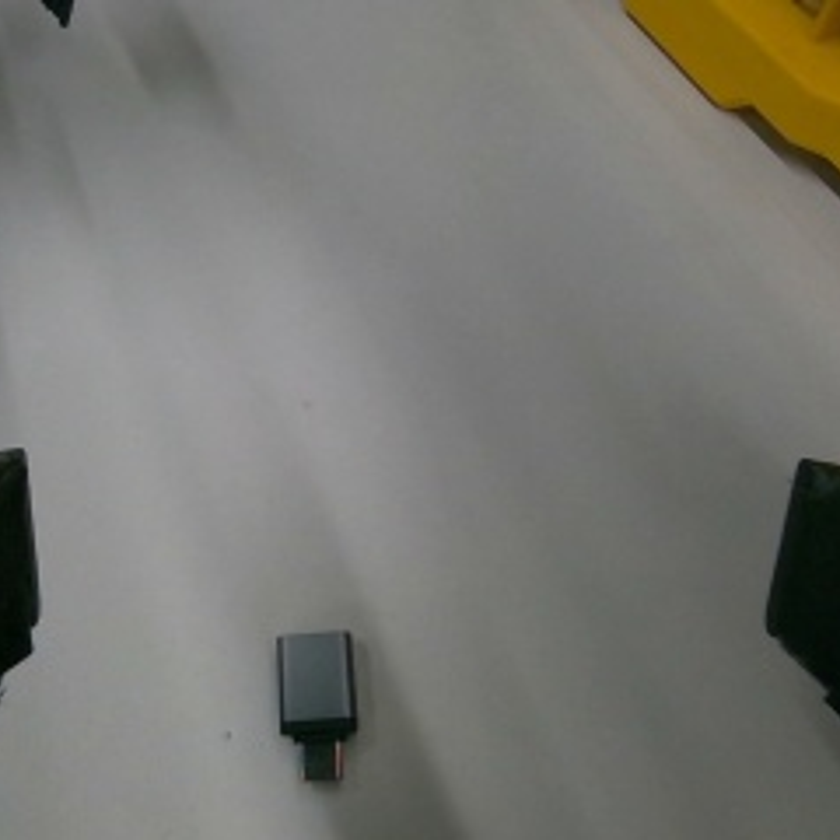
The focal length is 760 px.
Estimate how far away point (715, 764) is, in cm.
13.9
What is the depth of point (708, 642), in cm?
14.9
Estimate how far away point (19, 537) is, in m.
0.081
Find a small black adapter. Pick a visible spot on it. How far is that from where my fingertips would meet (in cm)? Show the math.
Where the fingertips would meet: pixel (384, 464), depth: about 11.2 cm
Small black adapter: pixel (316, 677), depth: about 14.5 cm
Ahead = object depth - fingertip depth = 14.5 - 11.2 = 3.3 cm
Right of the fingertips: about -1.0 cm
Down from the fingertips: about 4.3 cm
Straight-line distance = sqrt(ahead^2 + right^2 + down^2) = sqrt(3.3^2 + (-1.0)^2 + 4.3^2) = 5.5 cm
